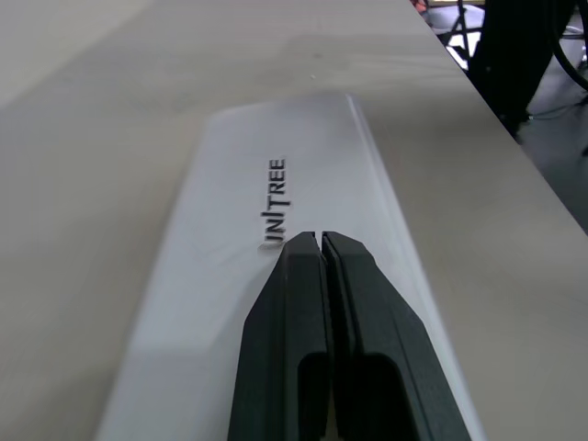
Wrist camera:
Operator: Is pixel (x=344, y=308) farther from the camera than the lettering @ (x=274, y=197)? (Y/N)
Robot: N
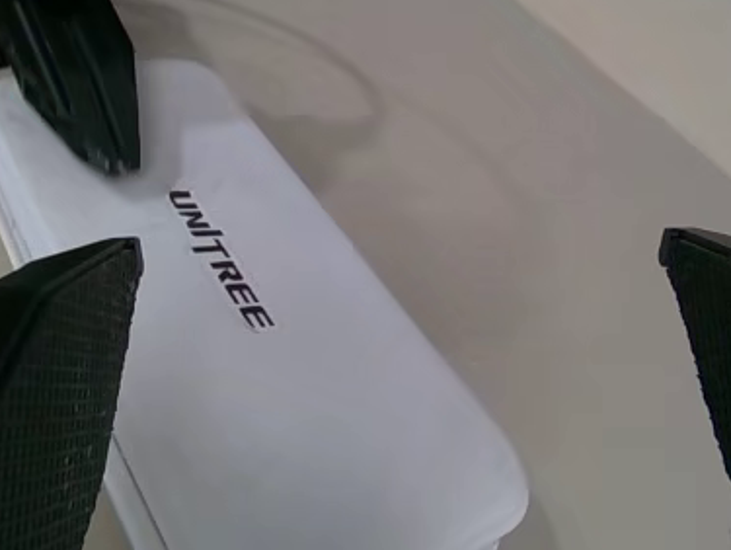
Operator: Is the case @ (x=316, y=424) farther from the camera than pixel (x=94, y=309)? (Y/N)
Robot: Y
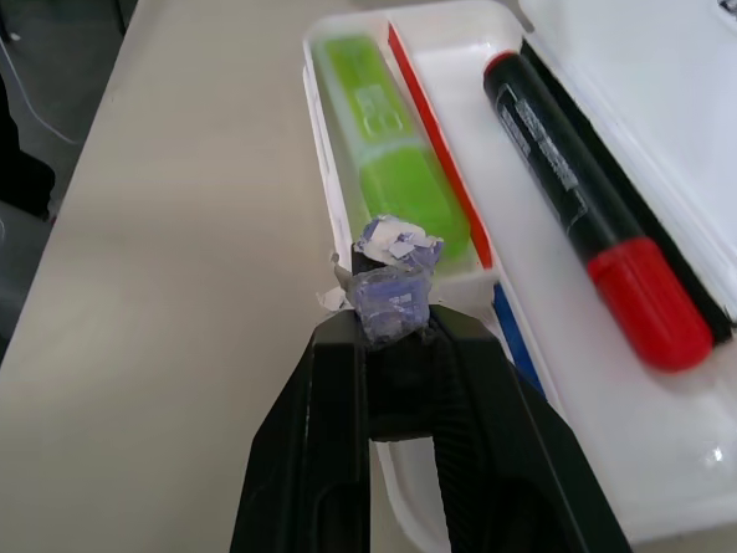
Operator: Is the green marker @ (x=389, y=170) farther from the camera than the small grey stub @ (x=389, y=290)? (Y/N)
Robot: Y
